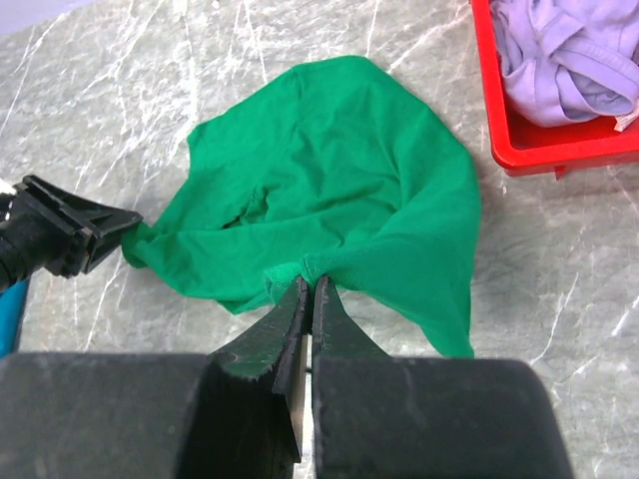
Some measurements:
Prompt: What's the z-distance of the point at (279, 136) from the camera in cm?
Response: The point at (279, 136) sits about 47.3 centimeters away.

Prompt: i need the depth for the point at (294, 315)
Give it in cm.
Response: It's 10.2 centimeters away.

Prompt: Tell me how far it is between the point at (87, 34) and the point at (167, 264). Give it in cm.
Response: It's about 46.2 centimeters.

